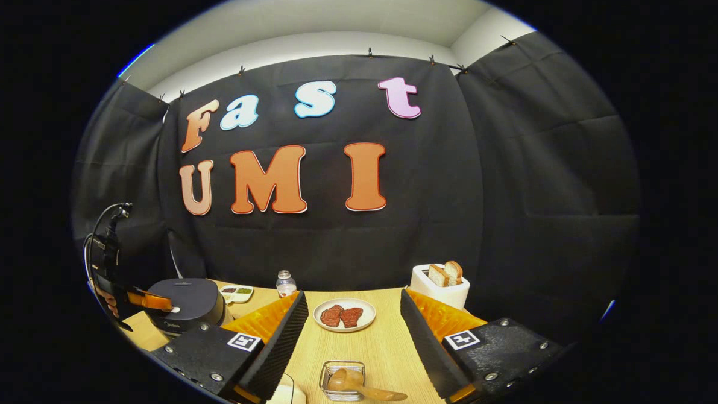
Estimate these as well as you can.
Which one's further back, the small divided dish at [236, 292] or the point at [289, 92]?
The point at [289, 92]

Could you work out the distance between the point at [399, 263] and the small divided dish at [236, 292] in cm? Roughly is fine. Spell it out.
Seventy-one centimetres

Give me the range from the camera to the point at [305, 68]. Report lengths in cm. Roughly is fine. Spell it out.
Seventy-four centimetres

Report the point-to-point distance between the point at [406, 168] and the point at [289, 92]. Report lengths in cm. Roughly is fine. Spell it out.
Sixty-eight centimetres

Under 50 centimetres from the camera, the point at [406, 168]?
Nope

